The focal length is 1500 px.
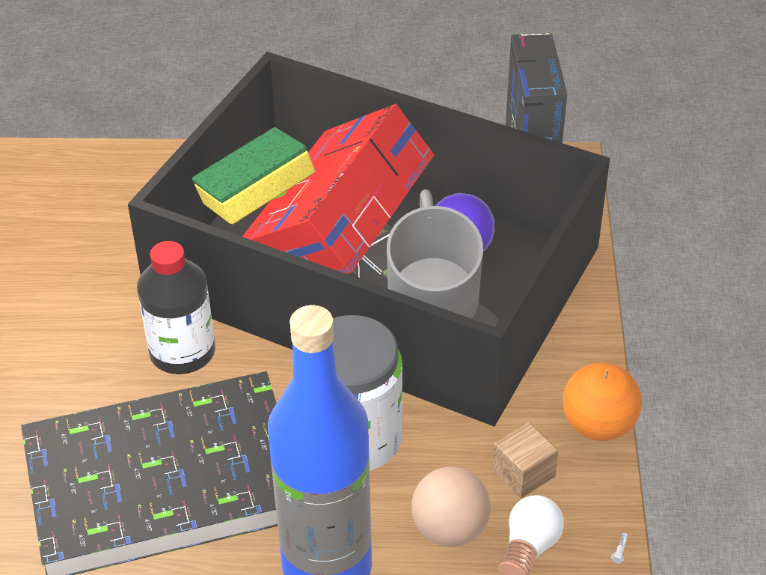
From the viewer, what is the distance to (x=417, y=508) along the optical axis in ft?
4.08

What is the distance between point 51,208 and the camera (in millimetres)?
1571

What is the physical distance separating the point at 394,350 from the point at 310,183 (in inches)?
9.55

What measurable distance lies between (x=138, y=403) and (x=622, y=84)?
1655 millimetres

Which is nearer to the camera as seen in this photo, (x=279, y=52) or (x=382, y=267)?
(x=382, y=267)

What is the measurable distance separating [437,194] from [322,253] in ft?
0.75

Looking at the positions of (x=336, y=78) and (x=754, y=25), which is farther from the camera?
(x=754, y=25)

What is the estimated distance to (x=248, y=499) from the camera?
4.195 feet

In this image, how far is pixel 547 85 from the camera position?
4.743 ft

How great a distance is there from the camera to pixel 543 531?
1.24 meters

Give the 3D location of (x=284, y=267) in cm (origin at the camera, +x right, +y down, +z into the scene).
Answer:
(-8.9, -1.8, 135.1)

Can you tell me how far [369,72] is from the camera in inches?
110.99

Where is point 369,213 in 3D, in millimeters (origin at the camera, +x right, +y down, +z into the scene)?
(-13, -69, 1408)

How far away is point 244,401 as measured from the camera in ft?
4.44

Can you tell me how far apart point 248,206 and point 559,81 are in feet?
1.06

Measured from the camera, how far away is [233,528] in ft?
4.19

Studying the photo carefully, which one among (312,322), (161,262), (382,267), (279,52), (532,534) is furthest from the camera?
(279,52)
